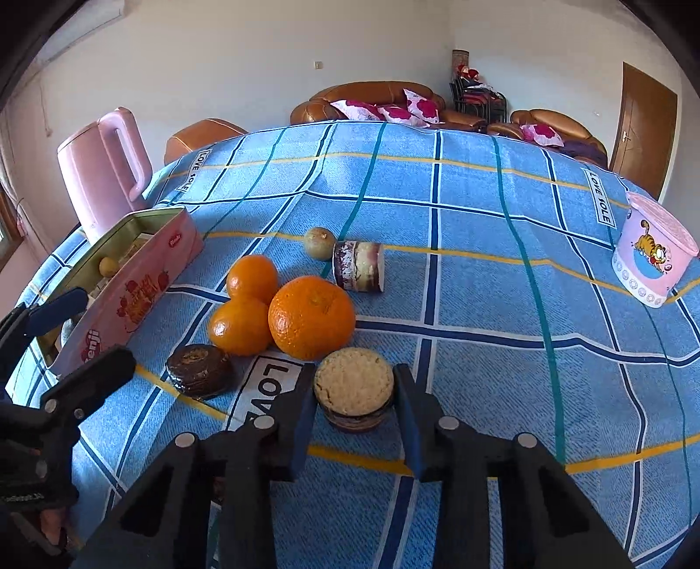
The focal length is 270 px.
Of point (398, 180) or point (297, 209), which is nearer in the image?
point (297, 209)

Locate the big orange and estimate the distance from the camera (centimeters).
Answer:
(312, 323), 12.8 centimeters

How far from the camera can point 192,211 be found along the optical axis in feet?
1.016

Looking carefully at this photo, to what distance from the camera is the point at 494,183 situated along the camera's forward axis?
0.855 ft

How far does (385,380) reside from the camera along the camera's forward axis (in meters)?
0.104

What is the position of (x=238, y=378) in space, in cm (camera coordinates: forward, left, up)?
(13.9, 6.5, -4.4)

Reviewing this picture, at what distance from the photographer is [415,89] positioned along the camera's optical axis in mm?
2353

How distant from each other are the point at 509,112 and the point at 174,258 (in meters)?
4.274

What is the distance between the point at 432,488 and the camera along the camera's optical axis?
0.306ft

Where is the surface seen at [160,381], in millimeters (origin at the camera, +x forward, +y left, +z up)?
(138, 126, -53)

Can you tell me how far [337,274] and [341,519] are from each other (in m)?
0.134

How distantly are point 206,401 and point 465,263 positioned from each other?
0.650 feet

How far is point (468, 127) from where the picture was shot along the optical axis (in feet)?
7.648

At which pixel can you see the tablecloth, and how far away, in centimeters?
(481, 280), 17.5 centimeters

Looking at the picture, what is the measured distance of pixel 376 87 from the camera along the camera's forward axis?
2138mm

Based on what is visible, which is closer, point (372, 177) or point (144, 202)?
point (372, 177)

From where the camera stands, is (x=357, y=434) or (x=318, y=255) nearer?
(x=357, y=434)

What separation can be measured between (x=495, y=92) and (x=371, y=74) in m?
1.798

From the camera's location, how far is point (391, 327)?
0.513ft
